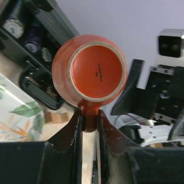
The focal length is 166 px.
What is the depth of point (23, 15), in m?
0.378
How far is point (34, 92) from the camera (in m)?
0.375
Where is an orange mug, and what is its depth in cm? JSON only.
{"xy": [89, 71], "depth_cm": 10.8}
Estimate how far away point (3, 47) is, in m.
0.345
